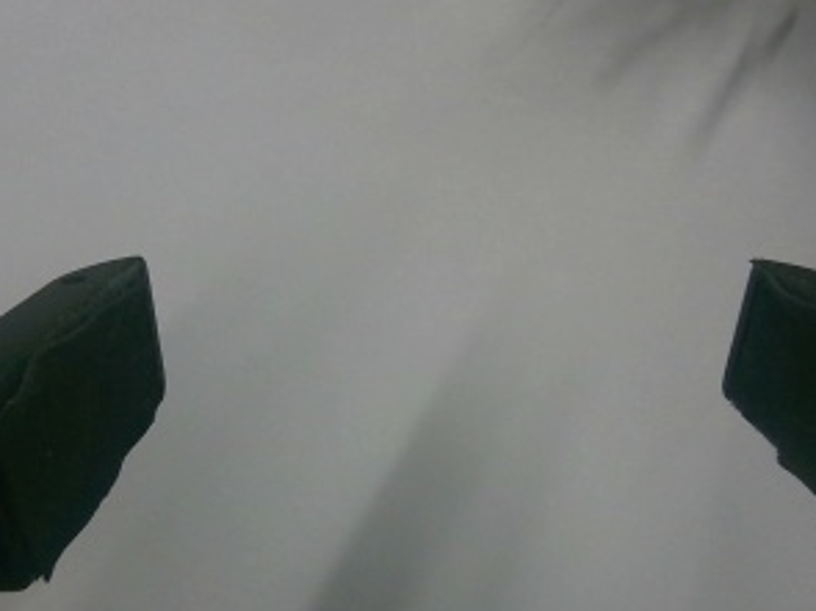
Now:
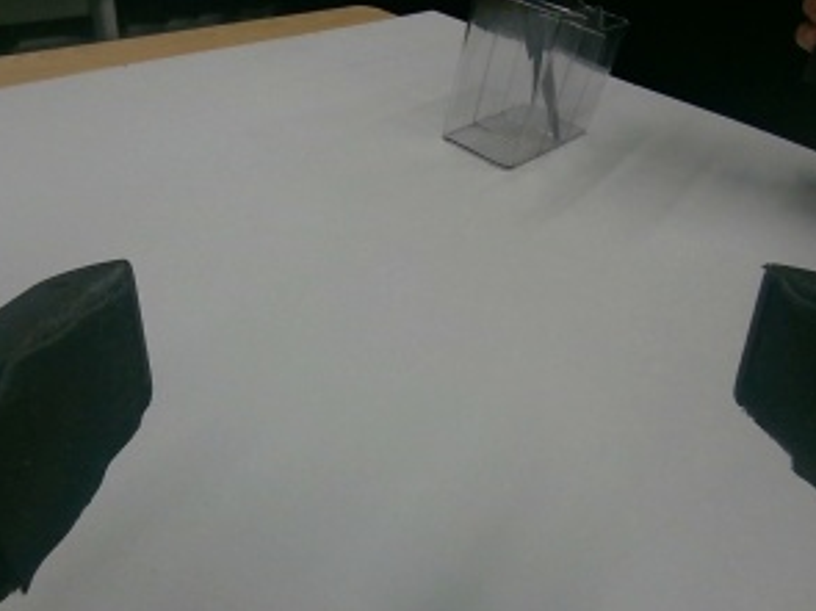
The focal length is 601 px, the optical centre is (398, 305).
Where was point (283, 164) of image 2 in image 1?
[176, 6]
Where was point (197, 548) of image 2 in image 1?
[153, 575]
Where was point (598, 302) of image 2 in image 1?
[587, 162]
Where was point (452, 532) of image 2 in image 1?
[445, 497]
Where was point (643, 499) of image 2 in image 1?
[650, 416]
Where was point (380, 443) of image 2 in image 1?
[350, 397]
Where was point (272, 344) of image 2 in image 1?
[201, 281]
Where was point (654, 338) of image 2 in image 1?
[652, 203]
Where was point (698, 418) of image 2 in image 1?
[704, 303]
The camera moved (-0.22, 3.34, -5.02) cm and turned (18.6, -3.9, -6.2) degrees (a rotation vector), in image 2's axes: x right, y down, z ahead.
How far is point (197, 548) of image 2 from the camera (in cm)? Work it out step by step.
Same point in image 1: (153, 575)
Lens distortion: small
Corrected for the turn = (153, 575) rotated by (-18.6, 3.9, 6.2) degrees = (106, 811)
Shift in y = 811 − 548 = 263 px
Pixels from centre = 811 − 305 = 506 px
Depth = (focal length × move down − pixels from centre × move ahead) / shift = (601 × 3.34 − 506 × (-5.02)) / 263 = (2007.34 − (-2540.12)) / 263 = 4547.46 / 263 = 17.3 cm
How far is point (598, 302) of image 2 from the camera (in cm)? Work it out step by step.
Same point in image 1: (587, 162)
Lens distortion: small
Corrected for the turn = (587, 162) rotated by (-18.6, 3.9, 6.2) degrees = (633, 382)
Shift in y = 382 − 302 = 80 px
Pixels from centre = 382 − 305 = 77 px
Depth = (focal length × move down − pixels from centre × move ahead) / shift = (601 × 3.34 − 77 × (-5.02)) / 80 = (2007.34 − (-386.54)) / 80 = 2393.88 / 80 = 29.9 cm
